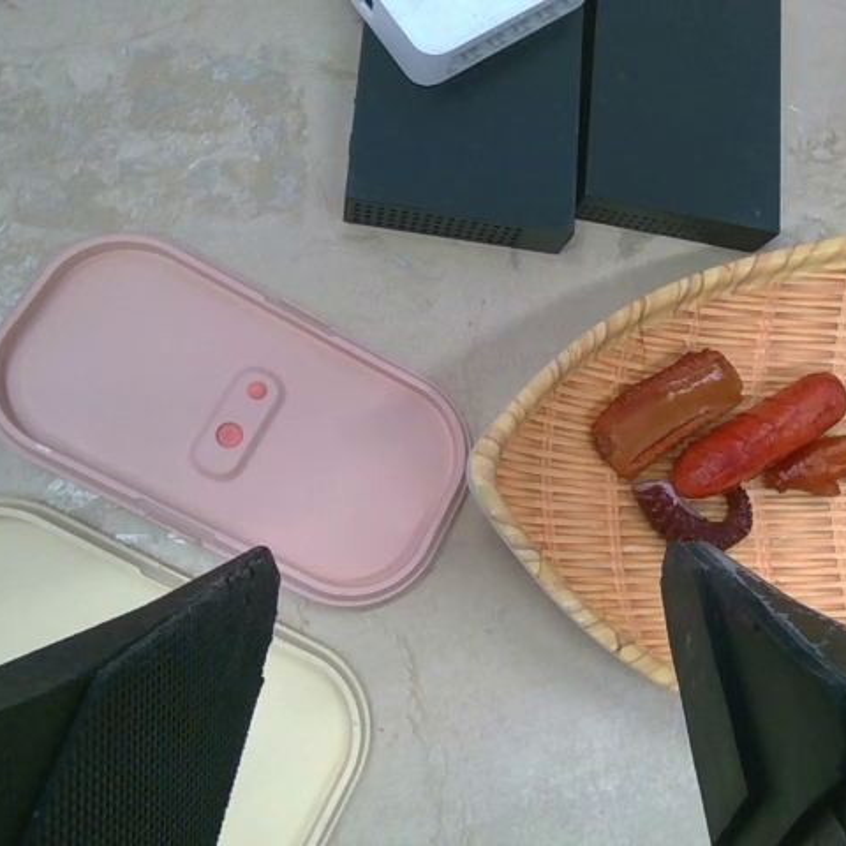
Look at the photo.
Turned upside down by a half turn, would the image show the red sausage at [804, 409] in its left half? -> Yes
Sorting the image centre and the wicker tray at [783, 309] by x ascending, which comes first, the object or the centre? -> The centre
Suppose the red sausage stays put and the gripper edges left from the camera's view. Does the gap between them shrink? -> No
